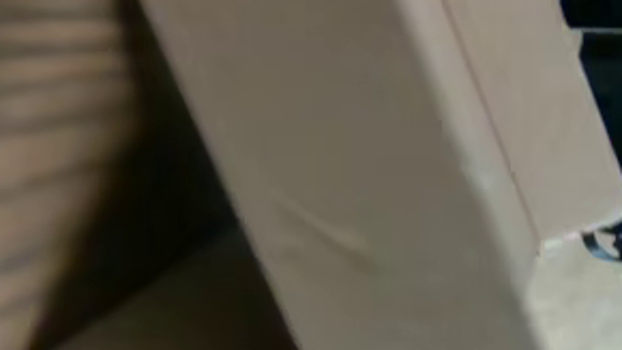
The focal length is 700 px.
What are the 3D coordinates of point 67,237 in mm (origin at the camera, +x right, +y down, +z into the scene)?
(-51, 13, 141)

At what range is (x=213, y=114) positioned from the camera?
10.9 centimetres

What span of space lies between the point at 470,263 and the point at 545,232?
194 mm

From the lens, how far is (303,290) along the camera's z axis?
0.363ft

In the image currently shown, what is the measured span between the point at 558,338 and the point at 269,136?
2.909ft

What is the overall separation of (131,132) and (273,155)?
5.3 cm

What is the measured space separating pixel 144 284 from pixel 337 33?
0.117 meters

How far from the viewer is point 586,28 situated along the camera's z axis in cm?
35.2

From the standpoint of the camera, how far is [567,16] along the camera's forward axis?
0.357 metres

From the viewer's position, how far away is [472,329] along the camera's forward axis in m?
0.102

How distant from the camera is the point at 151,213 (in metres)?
0.176

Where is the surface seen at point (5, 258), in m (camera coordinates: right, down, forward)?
(-0.057, 0.015, 0.124)

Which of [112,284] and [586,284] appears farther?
[586,284]

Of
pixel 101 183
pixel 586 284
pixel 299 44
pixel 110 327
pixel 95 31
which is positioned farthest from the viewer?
pixel 586 284

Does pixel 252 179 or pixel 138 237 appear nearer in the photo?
pixel 252 179

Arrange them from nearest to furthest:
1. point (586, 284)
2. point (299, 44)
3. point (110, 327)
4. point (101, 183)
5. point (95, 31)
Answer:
point (299, 44) < point (95, 31) < point (101, 183) < point (110, 327) < point (586, 284)

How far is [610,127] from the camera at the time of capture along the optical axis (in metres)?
0.336

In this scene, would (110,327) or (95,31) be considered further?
(110,327)

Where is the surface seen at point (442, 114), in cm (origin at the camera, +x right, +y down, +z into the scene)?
(1.7, -0.8, 9.5)

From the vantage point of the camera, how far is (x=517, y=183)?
27.8cm

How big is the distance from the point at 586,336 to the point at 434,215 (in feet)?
2.880

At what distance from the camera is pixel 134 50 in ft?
0.444
